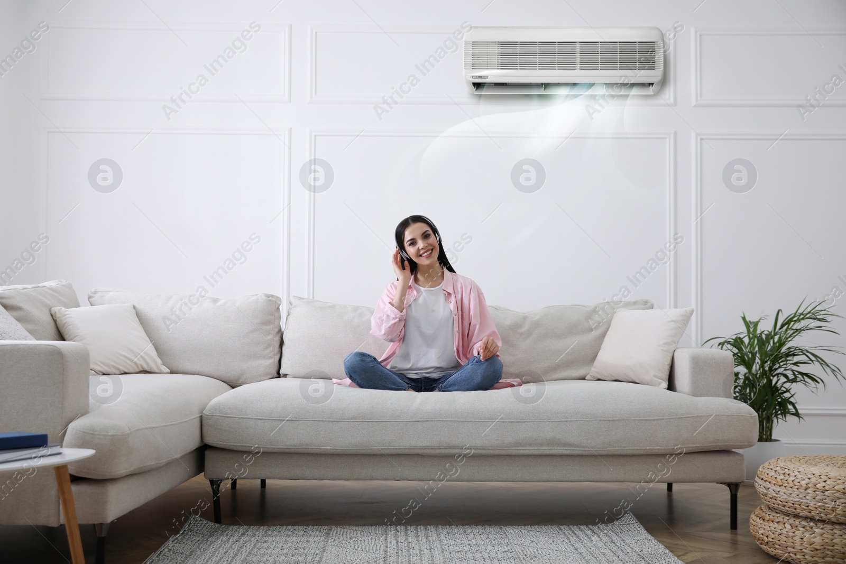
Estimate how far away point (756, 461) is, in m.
2.848
